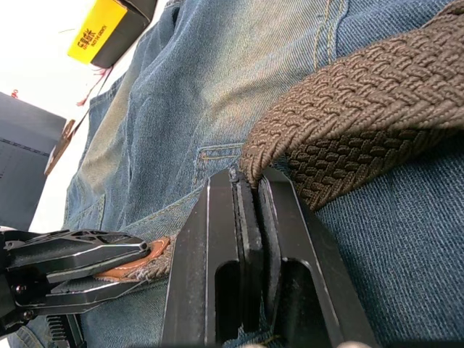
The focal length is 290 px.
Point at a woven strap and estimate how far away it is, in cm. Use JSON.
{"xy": [380, 105], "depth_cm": 6.5}
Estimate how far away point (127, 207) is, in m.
0.18
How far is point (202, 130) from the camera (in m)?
0.16
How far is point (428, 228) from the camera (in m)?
0.07
